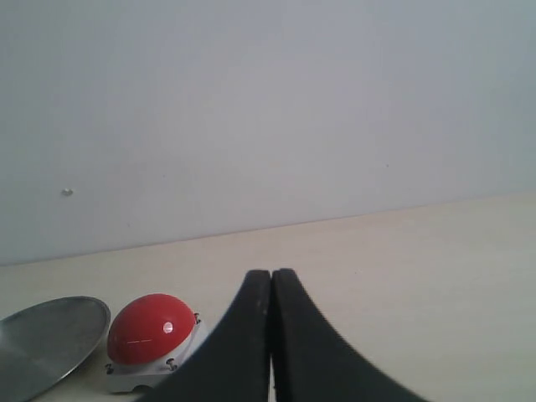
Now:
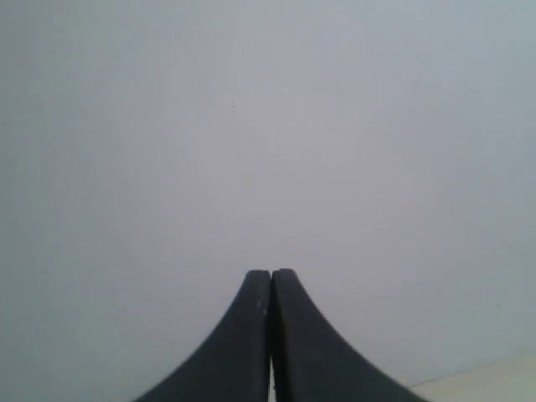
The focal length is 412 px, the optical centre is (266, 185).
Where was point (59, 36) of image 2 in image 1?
out of view
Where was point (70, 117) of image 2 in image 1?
out of view
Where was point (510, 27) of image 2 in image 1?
out of view
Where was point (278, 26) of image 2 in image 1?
out of view
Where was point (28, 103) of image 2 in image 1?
out of view
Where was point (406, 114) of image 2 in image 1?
out of view
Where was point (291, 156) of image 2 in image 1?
out of view
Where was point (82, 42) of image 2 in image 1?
out of view
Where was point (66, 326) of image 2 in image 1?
out of view
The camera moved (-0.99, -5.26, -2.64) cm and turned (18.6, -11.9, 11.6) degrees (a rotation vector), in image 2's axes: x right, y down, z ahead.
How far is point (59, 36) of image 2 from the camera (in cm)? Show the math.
In image 1: out of view, so can't triangulate
Estimated depth ≈ 51.6 cm
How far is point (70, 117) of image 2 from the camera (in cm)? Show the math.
In image 1: out of view, so can't triangulate
Estimated depth ≈ 52.9 cm
